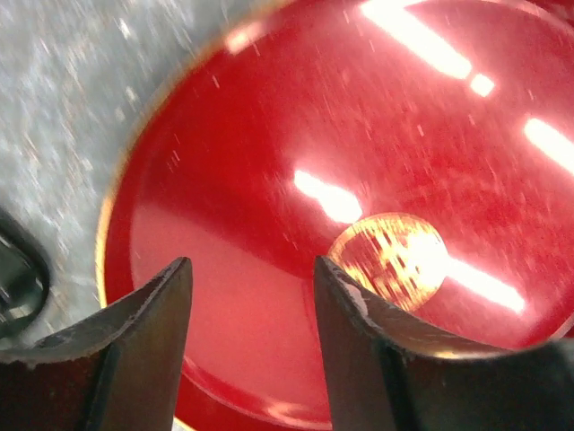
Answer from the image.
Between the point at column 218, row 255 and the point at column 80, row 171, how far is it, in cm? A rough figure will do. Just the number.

8

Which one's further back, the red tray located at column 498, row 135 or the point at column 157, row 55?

red tray located at column 498, row 135

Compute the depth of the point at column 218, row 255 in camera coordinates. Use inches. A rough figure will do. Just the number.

8

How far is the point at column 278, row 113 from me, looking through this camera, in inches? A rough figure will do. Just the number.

7

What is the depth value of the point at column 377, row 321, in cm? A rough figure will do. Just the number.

9

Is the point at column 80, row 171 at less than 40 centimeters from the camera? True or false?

True.

